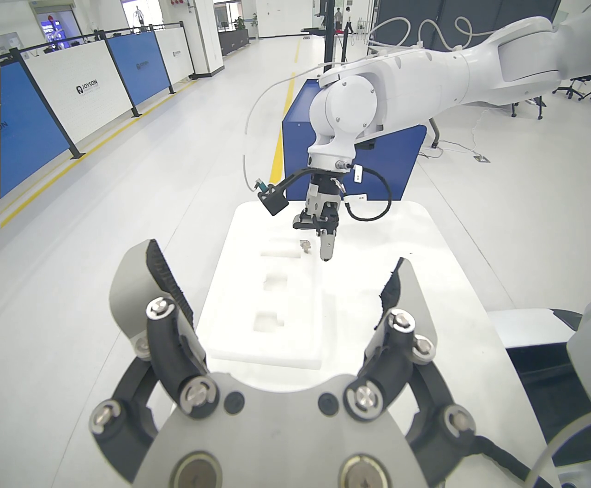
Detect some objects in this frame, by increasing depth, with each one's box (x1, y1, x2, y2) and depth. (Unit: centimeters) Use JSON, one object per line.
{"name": "small metal part", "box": [170, 452, 222, 488], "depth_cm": 4.7}
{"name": "small metal part", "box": [339, 455, 390, 488], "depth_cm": 4.7}
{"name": "small metal part", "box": [318, 392, 339, 417], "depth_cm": 5.9}
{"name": "small metal part", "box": [443, 405, 476, 438], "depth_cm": 6.1}
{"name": "small metal part", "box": [89, 400, 121, 435], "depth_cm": 6.3}
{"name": "small metal part", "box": [412, 334, 436, 365], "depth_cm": 7.8}
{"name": "small metal part", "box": [386, 308, 416, 333], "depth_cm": 8.3}
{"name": "blue barrier panel", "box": [282, 79, 427, 201], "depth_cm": 65.2}
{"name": "white barrier panel", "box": [26, 41, 132, 143], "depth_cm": 260.5}
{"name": "blue barrier panel", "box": [108, 32, 169, 105], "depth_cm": 346.8}
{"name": "white barrier panel", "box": [155, 27, 193, 84], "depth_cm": 427.1}

